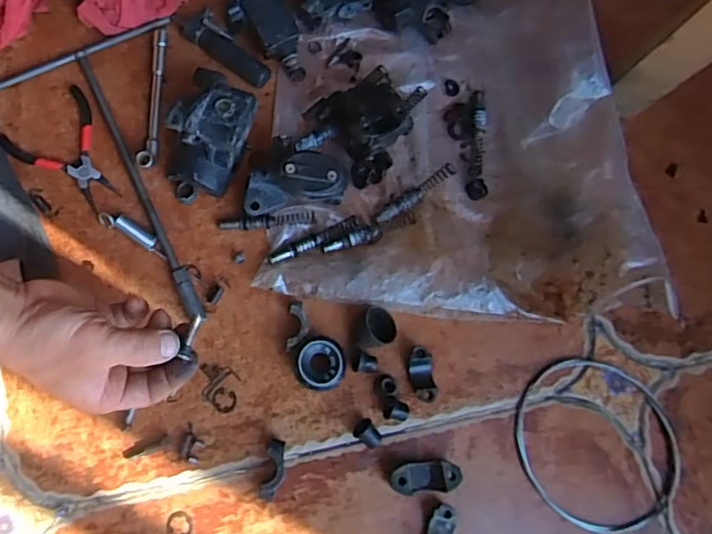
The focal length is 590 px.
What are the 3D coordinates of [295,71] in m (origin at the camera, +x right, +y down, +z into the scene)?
(-0.056, -0.182, 0.527)

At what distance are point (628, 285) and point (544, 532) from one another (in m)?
0.20

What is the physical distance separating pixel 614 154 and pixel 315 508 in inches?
14.32

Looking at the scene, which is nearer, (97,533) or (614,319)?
(97,533)

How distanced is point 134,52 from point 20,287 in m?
0.27

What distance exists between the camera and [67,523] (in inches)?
17.17

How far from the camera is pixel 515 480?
1.649 ft

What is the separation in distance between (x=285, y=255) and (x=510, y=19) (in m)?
0.31

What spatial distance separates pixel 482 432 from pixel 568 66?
31.0 centimetres

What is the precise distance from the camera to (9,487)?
43.2 centimetres

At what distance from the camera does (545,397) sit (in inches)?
20.44

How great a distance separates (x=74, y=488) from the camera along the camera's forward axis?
0.44 meters

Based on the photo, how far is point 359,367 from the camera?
48.5 cm

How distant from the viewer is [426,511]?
0.49 meters

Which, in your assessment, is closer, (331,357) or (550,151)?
(331,357)

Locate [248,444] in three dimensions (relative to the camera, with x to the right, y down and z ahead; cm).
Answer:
(-8.7, 13.8, 47.1)

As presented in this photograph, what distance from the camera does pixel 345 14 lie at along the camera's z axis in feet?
1.81

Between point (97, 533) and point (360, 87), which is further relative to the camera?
point (360, 87)

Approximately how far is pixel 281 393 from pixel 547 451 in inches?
8.40

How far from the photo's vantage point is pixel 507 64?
1.796 ft

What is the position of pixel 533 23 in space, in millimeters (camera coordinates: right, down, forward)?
(157, -221, 539)
